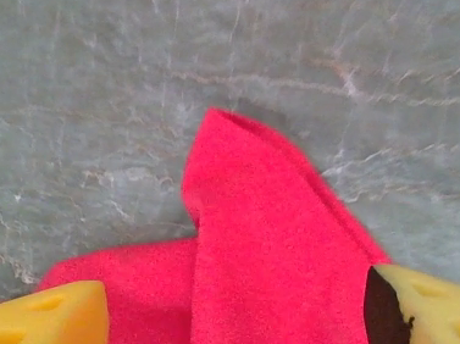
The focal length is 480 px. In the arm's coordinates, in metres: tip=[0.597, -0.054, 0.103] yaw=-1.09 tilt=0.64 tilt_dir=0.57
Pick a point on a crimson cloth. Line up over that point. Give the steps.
Crimson cloth: pixel (240, 314)
Going straight down, the gripper lands at: (252, 254)
Offset right in the picture ≈ -0.004 m
Offset up in the picture ≈ -0.019 m
Picture right, in the arm's axes = (cos(yaw), sin(yaw)) = (cos(-1.09), sin(-1.09)) = (0.462, -0.887)
Picture up, in the arm's axes = (-sin(yaw), cos(yaw)) = (0.887, 0.462)
Move = offset right × picture right + offset up × picture up = -0.004 × (0.462, -0.887) + (-0.019) × (0.887, 0.462) = (-0.019, -0.005) m
New position = tip + move = (0.597, -0.054) + (-0.019, -0.005) = (0.578, -0.059) m
Distance to move = √((-0.019)² + (-0.005)²) = 0.01965 m
Lined up before the move (within 0.02 m)? 0.01965 < 0.02, so yes
